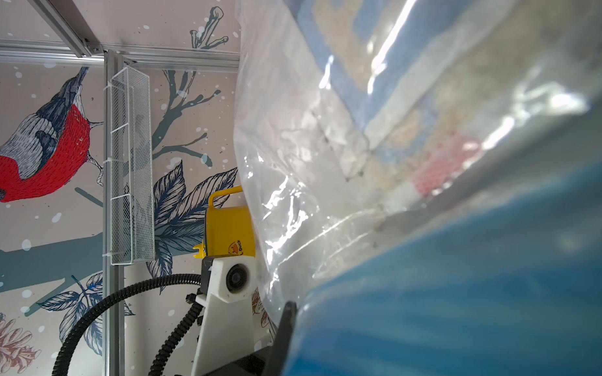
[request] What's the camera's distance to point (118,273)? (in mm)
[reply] Measured from the camera, point (118,273) is 512 mm away.
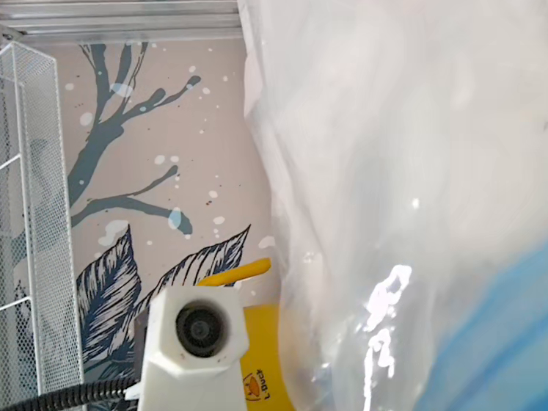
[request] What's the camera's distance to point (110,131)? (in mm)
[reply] Measured from the camera, point (110,131) is 799 mm away.
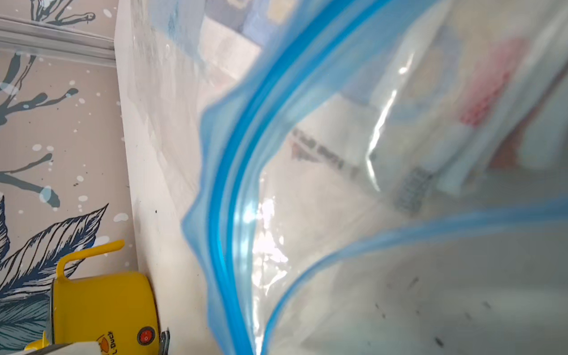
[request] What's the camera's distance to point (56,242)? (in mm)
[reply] Measured from the camera, point (56,242) is 535 mm away.
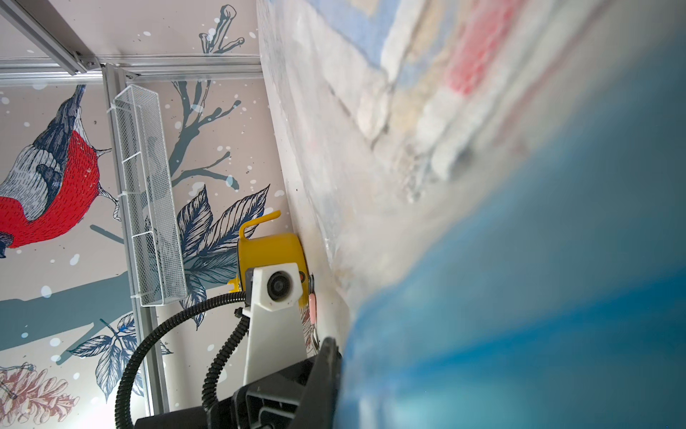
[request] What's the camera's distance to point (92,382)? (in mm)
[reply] Measured from the camera, point (92,382) is 537 mm away.
